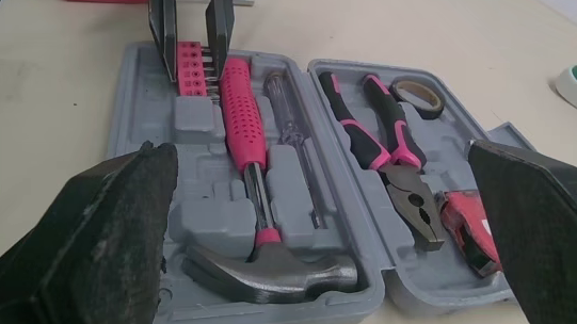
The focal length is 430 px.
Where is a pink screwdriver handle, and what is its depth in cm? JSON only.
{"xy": [246, 144], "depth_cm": 22.9}
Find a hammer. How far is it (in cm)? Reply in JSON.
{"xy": [275, 277], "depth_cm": 17.0}
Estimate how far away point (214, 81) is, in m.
0.27
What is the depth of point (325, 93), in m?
0.30
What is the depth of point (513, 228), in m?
0.08
